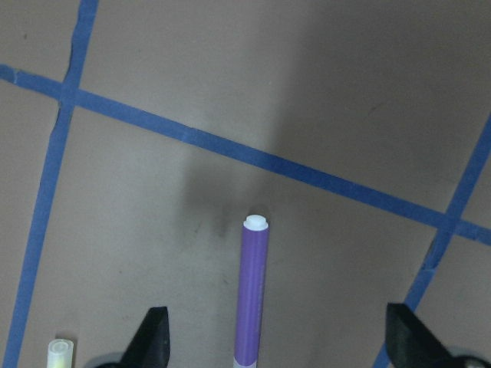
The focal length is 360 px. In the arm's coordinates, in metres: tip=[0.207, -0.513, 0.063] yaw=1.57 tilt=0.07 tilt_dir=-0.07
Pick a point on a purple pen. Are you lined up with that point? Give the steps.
Purple pen: pixel (255, 230)
Spot straight below the gripper: (268, 259)
Gap right in the image: about -0.009 m
Gap up in the image: about 0.021 m
Image right, in the arm's axes = (cos(yaw), sin(yaw)) = (cos(1.57), sin(1.57)) = (0.001, 1.000)
Image up, in the arm's axes = (-sin(yaw), cos(yaw)) = (-1.000, 0.001)
Move = gap right * image right + gap up * image up = -0.009 * (0.001, 1.000) + 0.021 * (-1.000, 0.001) = (-0.021, -0.009) m
Target = tip + move = (0.207, -0.513) + (-0.021, -0.009) = (0.186, -0.522) m
Distance to move = sqrt((-0.021)^2 + (-0.009)^2) = 0.023 m
Lined up (within 0.02 m)? 0.023 >= 0.02, so no
